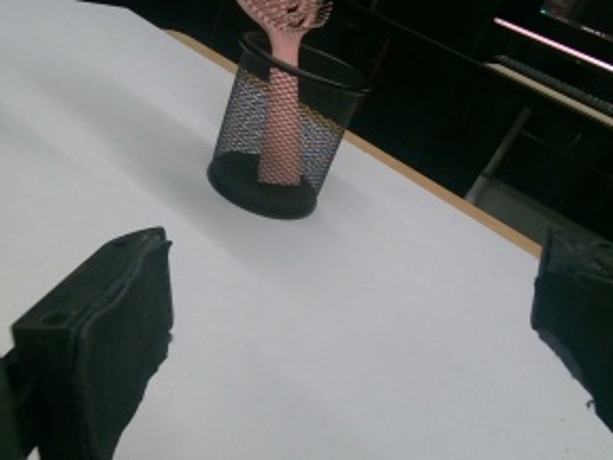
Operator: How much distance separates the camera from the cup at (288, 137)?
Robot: Approximately 11.3 inches
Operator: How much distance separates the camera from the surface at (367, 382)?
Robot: Approximately 8.7 inches
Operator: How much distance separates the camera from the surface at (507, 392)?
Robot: Approximately 9.8 inches
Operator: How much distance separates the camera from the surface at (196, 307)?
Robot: Approximately 8.7 inches
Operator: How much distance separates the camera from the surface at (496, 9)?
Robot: Approximately 55.5 inches
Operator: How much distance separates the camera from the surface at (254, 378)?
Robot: Approximately 7.8 inches
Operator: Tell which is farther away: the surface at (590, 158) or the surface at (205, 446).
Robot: The surface at (590, 158)
